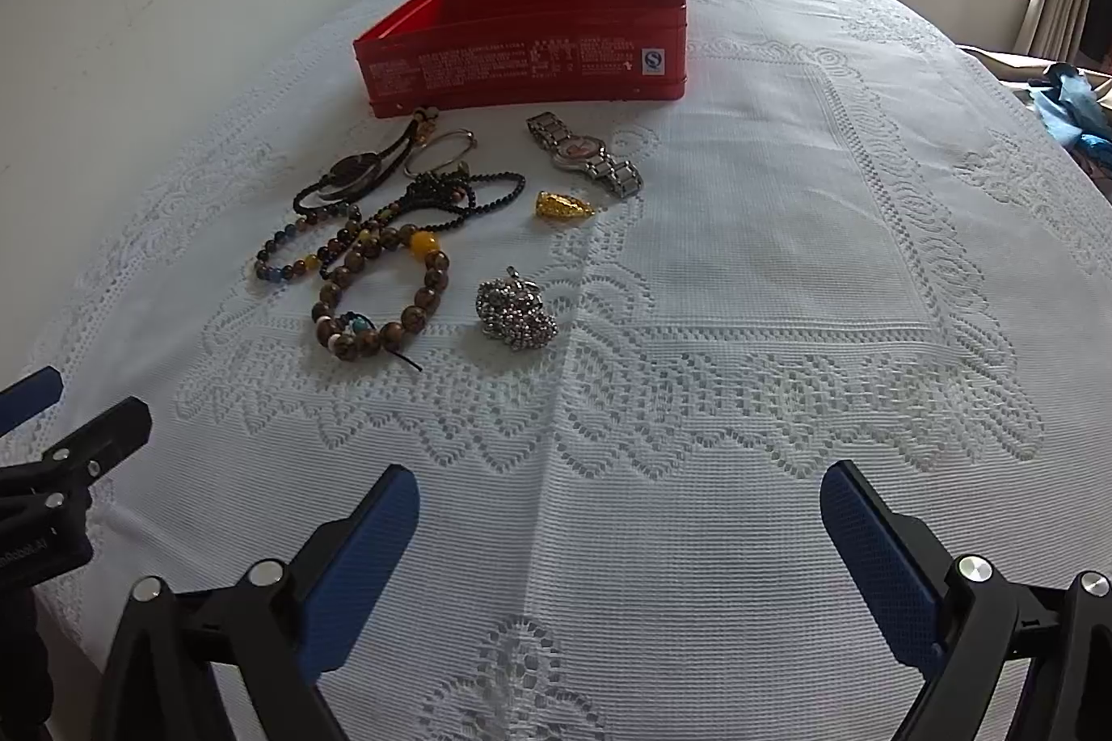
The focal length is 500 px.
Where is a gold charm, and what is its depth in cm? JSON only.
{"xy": [562, 204], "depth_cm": 23.8}
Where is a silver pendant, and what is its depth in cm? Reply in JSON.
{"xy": [516, 316], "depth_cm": 19.0}
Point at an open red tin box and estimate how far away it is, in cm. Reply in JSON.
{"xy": [532, 49], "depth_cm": 29.2}
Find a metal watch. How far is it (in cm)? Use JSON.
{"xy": [587, 154], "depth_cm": 26.3}
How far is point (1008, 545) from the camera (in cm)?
12.4
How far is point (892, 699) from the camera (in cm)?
10.0
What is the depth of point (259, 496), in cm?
15.0
